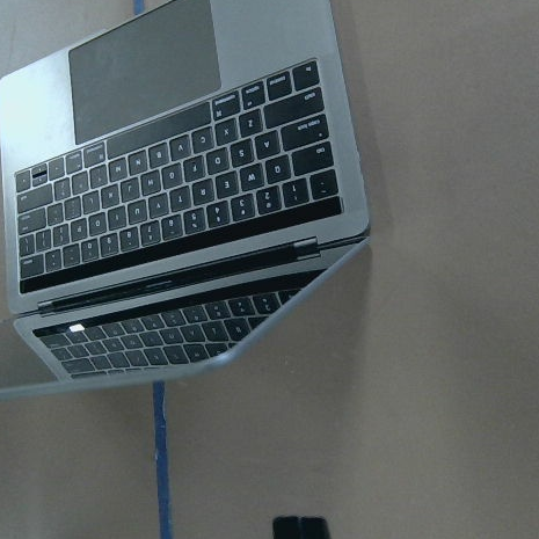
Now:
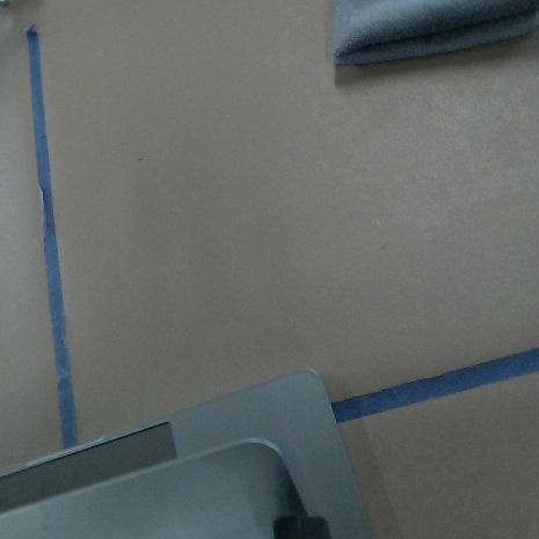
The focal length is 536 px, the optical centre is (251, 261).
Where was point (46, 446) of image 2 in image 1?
[122, 24]
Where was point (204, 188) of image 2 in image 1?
out of view
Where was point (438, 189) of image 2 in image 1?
out of view
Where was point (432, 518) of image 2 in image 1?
[381, 26]
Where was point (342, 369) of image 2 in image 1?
out of view
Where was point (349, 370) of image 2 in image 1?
out of view
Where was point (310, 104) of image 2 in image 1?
out of view
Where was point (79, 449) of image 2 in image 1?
[144, 16]
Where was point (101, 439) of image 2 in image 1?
[159, 7]
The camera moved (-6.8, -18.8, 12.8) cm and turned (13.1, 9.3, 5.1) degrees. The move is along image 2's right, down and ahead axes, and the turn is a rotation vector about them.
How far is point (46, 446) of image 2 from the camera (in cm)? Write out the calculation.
Same point in image 1: (122, 24)
Lens distortion: small
Corrected for the turn = (122, 24) rotated by (-13.1, -9.3, -5.1) degrees = (22, 166)
Disparity in y = 166 - 446 = -280 px
Pixels from centre = 166 - 261 = -95 px
Depth = (focal length * move down - pixels from centre * move ahead) / disparity = (536 * (-18.8) - (-95) * 12.8) / (-280) = (-10076.8 - (-1216)) / (-280) = -8860.8 / (-280) = 31.6 cm
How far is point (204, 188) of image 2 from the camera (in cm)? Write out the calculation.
Same point in image 1: out of view, so can't triangulate
Depth by eye ≈ 33.5 cm
